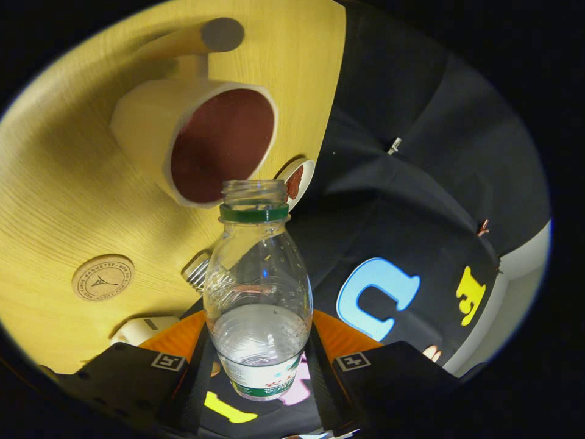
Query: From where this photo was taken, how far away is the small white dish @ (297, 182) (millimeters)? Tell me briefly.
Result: The small white dish @ (297, 182) has a depth from the camera of 545mm.
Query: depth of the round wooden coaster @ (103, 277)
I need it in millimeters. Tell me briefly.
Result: The round wooden coaster @ (103, 277) lies at roughly 139mm from the camera.
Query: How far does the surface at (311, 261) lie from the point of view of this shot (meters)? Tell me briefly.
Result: From where the picture was taken, the surface at (311, 261) is about 0.630m away.
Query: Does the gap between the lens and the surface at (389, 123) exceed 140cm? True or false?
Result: False
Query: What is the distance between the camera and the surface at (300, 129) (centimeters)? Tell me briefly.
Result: Looking through the camera, the surface at (300, 129) is about 38.7cm away.
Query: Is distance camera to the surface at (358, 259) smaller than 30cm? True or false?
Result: False
